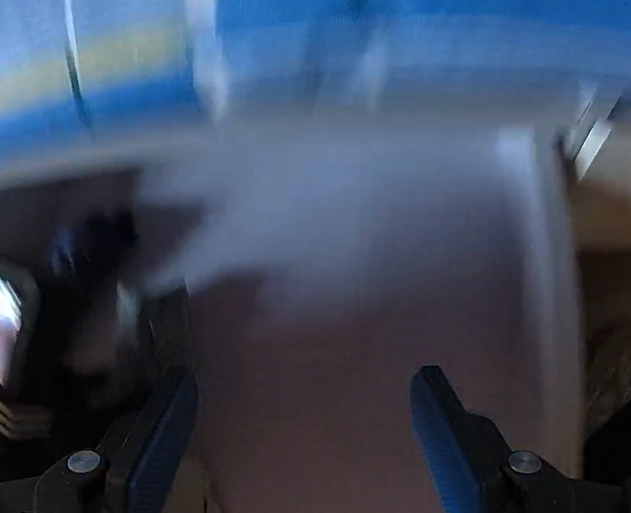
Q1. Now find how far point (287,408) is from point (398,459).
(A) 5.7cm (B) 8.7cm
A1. (B) 8.7cm

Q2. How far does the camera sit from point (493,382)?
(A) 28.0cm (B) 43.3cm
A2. (A) 28.0cm

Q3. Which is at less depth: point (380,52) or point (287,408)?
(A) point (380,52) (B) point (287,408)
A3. (A) point (380,52)

